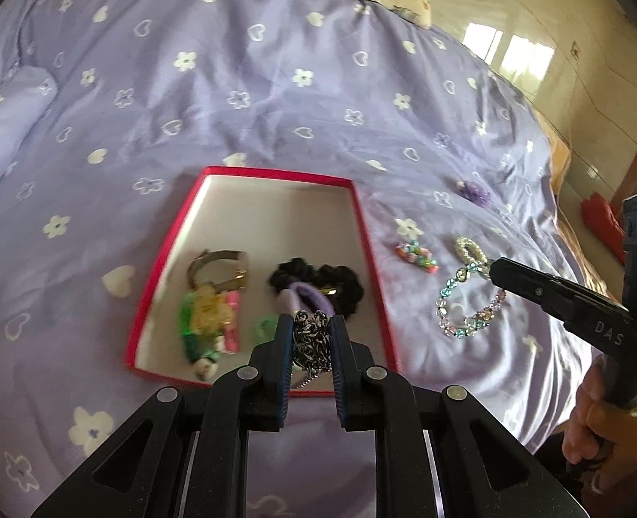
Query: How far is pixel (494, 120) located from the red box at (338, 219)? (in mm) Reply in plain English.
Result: Estimated: 636 mm.
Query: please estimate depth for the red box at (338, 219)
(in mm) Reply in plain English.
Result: The red box at (338, 219) sits about 342 mm away.
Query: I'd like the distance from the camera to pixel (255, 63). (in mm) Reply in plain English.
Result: It's roughly 396 mm from the lens.
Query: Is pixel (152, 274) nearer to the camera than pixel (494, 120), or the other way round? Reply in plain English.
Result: That would be pixel (152, 274).
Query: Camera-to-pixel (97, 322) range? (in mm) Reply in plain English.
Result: Roughly 171 mm.
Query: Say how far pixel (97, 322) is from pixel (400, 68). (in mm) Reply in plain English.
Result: Roughly 713 mm in a straight line.
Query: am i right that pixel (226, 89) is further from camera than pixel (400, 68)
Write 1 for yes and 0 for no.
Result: 0
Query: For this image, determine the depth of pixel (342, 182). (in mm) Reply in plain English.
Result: The camera is 368 mm from pixel (342, 182).
